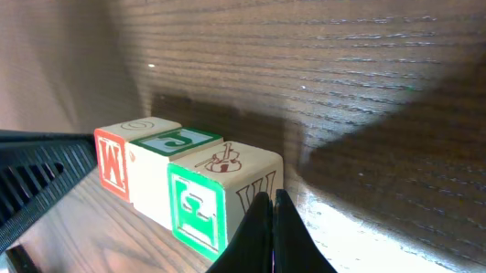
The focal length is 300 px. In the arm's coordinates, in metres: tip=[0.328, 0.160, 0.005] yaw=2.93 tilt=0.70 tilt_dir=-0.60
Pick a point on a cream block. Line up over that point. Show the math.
Cream block: pixel (147, 183)
Going straight down, the gripper lands at: (295, 196)
Gap right in the image ~ -0.047 m
Gap up in the image ~ 0.002 m
Image right, in the arm's axes = (cos(yaw), sin(yaw)) = (cos(2.93), sin(2.93)) = (-0.978, 0.210)
Image up, in the arm's axes = (-sin(yaw), cos(yaw)) = (-0.210, -0.978)
Move = gap right * image right + gap up * image up = -0.047 * (-0.978, 0.210) + 0.002 * (-0.210, -0.978) = (0.046, -0.012) m
Goal = tip + move = (0.328, 0.160) + (0.046, -0.012) = (0.374, 0.148) m
Length of the move = sqrt(0.046**2 + (-0.012)**2) = 0.048 m
Already lined up (within 0.02 m)? 0.048 >= 0.02, so no
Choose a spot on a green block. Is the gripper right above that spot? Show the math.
Green block: pixel (197, 207)
Going straight down, the gripper lands at: (295, 196)
Gap right in the image ~ -0.019 m
Gap up in the image ~ 0.001 m
Image right, in the arm's axes = (cos(yaw), sin(yaw)) = (cos(2.93), sin(2.93)) = (-0.978, 0.210)
Image up, in the arm's axes = (-sin(yaw), cos(yaw)) = (-0.210, -0.978)
Move = gap right * image right + gap up * image up = -0.019 * (-0.978, 0.210) + 0.001 * (-0.210, -0.978) = (0.018, -0.005) m
Goal = tip + move = (0.328, 0.160) + (0.018, -0.005) = (0.346, 0.155) m
Length of the move = sqrt(0.018**2 + (-0.005)**2) = 0.019 m
Lined up (within 0.02 m)? 0.019 < 0.02, so yes
